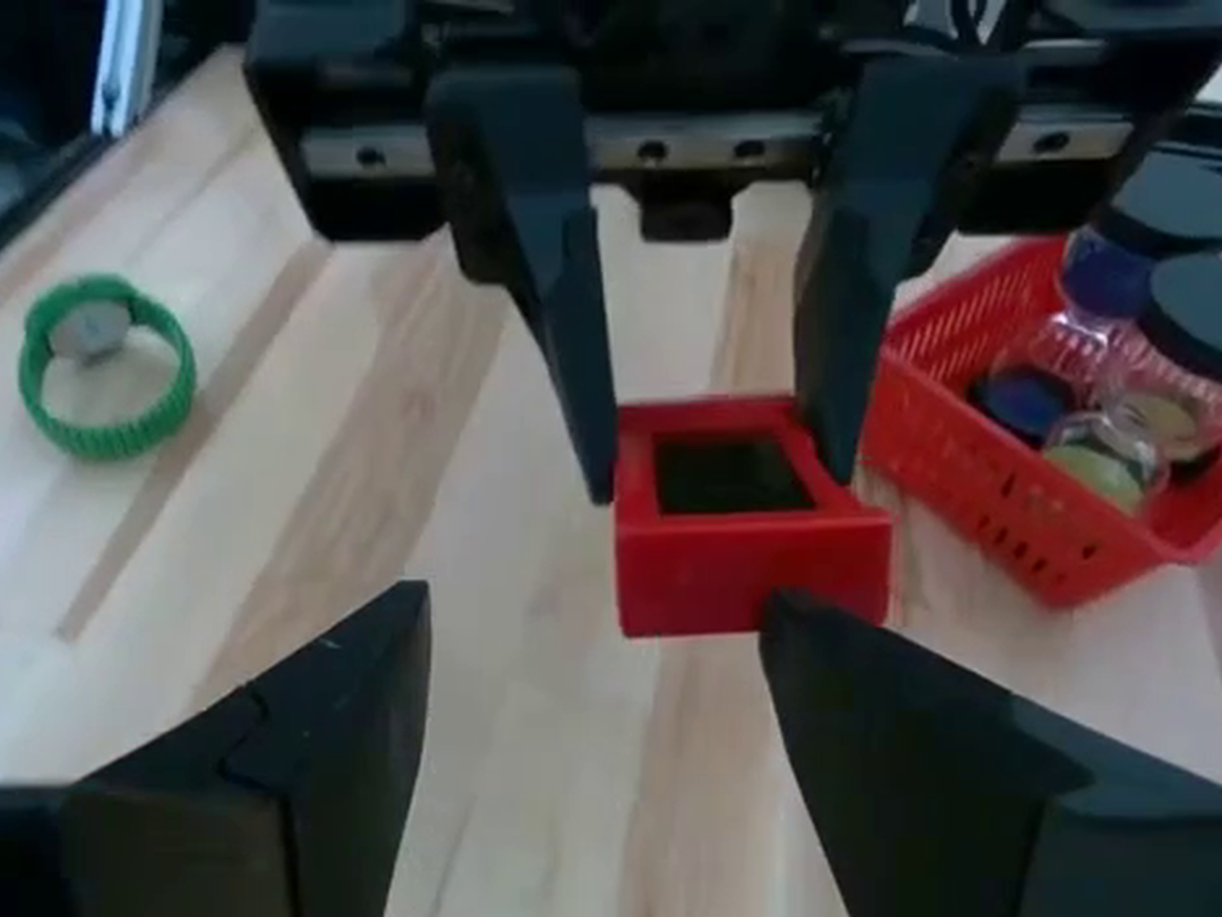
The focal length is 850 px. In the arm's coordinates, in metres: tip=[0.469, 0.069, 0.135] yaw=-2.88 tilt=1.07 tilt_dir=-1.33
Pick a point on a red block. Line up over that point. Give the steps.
Red block: at (719, 544)
Going straight down, the gripper lands at: (537, 915)
Error right in the image ≈ 0.016 m
Error up in the image ≈ 0.008 m
Image right, in the arm's axes = (cos(yaw), sin(yaw)) = (cos(-2.88), sin(-2.88)) = (-0.966, -0.259)
Image up, in the arm's axes = (-sin(yaw), cos(yaw)) = (0.259, -0.966)
Move = error right * image right + error up * image up = 0.016 * (-0.966, -0.259) + 0.008 * (0.259, -0.966) = (-0.013, -0.012) m
Target = tip + move = (0.469, 0.069) + (-0.013, -0.012) = (0.456, 0.057) m
Length of the move = sqrt((-0.013)^2 + (-0.012)^2) = 0.018 m
Already lined up (within 0.02 m)? 0.018 < 0.02, so yes
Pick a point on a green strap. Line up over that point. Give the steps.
Green strap: at (97, 442)
Going straight down, the gripper lands at: (537, 915)
Error right in the image ≈ -0.155 m
Error up in the image ≈ 0.148 m
Image right, in the arm's axes = (cos(yaw), sin(yaw)) = (cos(-2.88), sin(-2.88)) = (-0.966, -0.259)
Image up, in the arm's axes = (-sin(yaw), cos(yaw)) = (0.259, -0.966)
Move = error right * image right + error up * image up = -0.155 * (-0.966, -0.259) + 0.148 * (0.259, -0.966) = (0.188, -0.103) m
Target = tip + move = (0.469, 0.069) + (0.188, -0.103) = (0.657, -0.034) m
Length of the move = sqrt(0.188^2 + (-0.103)^2) = 0.214 m
Already lined up (within 0.02 m)? 0.214 >= 0.02, so no
